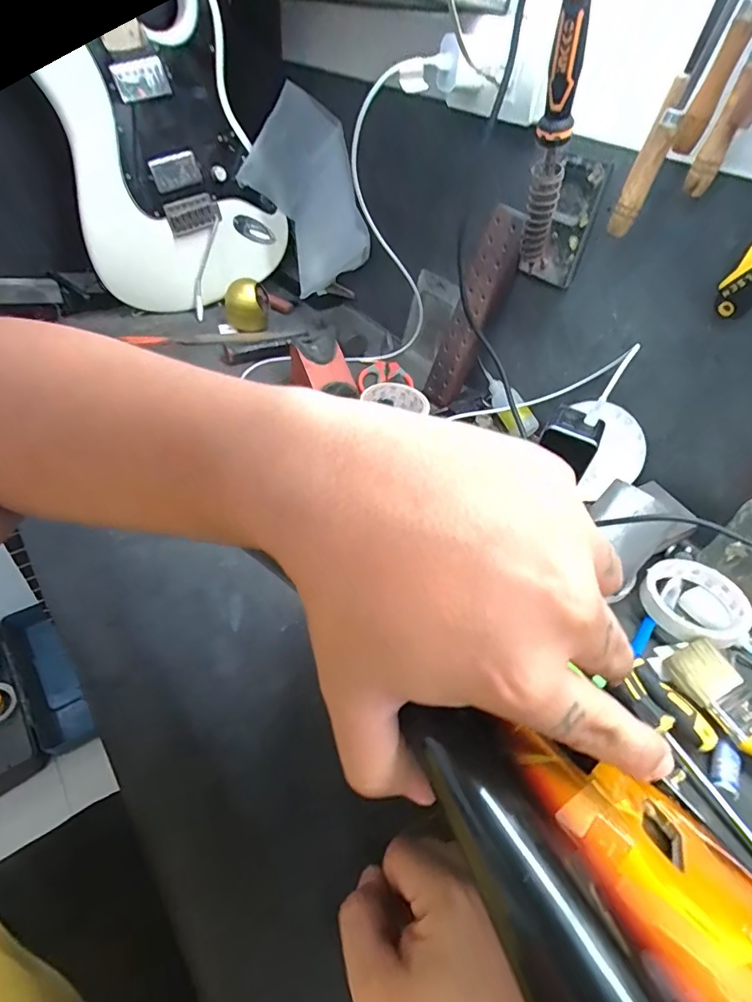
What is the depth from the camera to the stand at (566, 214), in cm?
50.5
